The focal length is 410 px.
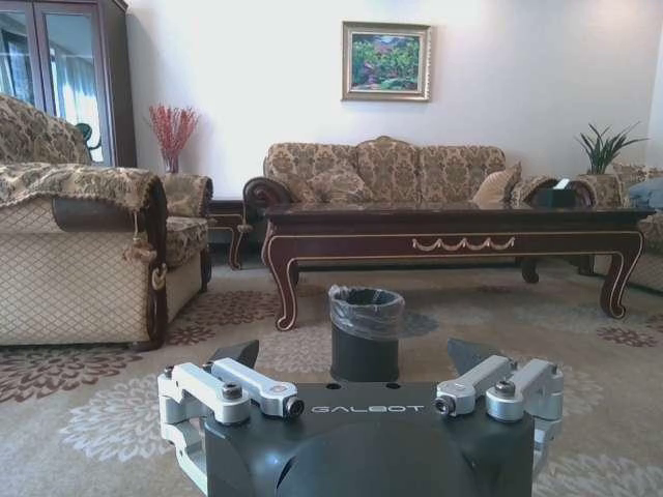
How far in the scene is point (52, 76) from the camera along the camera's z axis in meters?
3.039

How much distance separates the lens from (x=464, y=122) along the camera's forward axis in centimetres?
373.9

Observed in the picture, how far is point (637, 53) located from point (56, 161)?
186.74 inches

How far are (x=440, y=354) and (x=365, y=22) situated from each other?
311.1 cm

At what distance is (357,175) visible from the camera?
3393 mm

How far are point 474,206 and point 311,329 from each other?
946 millimetres

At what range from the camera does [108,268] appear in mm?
1415

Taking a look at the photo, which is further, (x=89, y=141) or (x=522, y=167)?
(x=522, y=167)

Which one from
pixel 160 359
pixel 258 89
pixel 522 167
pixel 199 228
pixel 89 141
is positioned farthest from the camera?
pixel 522 167

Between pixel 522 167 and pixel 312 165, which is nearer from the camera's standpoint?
pixel 312 165

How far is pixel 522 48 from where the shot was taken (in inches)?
144.69

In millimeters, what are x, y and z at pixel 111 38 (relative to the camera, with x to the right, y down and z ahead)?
(-1688, -1638, 3077)

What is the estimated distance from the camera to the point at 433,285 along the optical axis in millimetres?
2539

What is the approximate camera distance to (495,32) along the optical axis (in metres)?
3.634

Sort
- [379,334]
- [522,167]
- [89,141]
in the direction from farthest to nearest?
[522,167], [89,141], [379,334]

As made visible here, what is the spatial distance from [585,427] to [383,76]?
3274 millimetres

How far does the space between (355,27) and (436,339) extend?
2.971 metres

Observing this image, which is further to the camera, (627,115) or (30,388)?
(627,115)

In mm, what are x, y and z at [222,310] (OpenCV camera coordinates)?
(-552, 278, 2028)

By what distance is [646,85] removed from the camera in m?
3.825

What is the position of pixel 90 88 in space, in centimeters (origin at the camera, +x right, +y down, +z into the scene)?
(-186.2, -127.1, 310.5)

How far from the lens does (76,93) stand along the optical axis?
3.106 meters

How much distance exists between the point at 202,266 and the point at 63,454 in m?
1.382
